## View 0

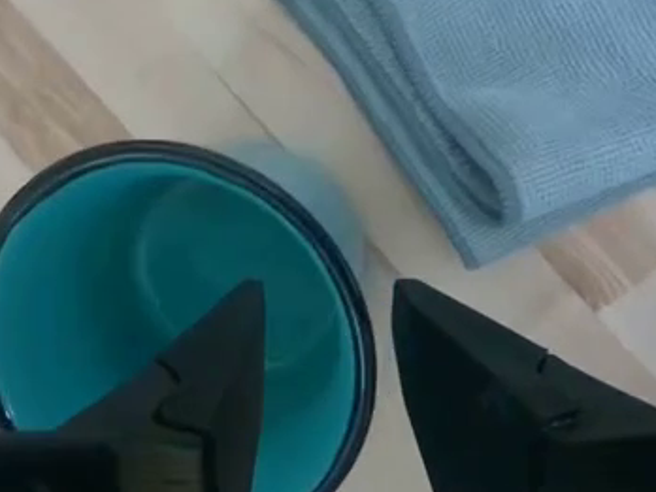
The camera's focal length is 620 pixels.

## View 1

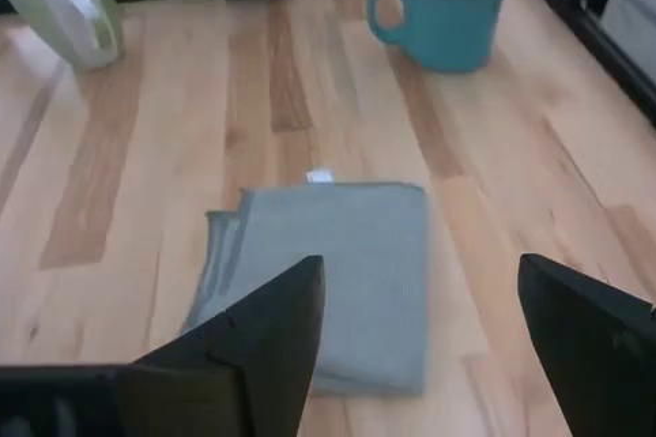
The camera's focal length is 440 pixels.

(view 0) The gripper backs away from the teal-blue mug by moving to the right.
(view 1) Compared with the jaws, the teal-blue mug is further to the right in the image.
